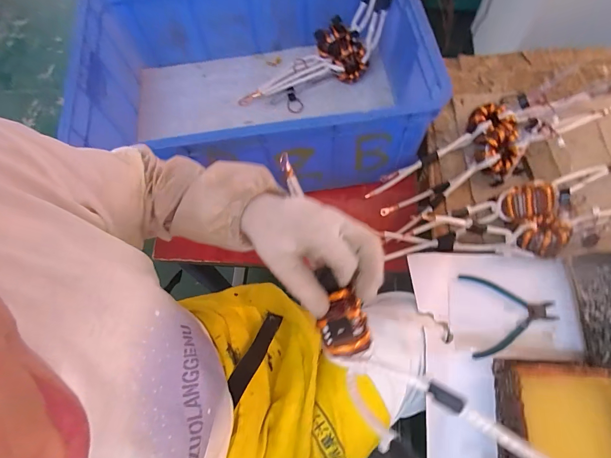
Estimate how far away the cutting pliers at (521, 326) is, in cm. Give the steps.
Edges: (458, 275), (557, 318)
Physical size parallel to the image plane ≈ 16.6 cm
Size in the image = √((557 − 458)² + (318 − 275)²) = 108 px
Focal length ≈ 340 px
Depth = focal length × physical size / size in the image = 340 × 16.6 / 108 = 52.3 cm
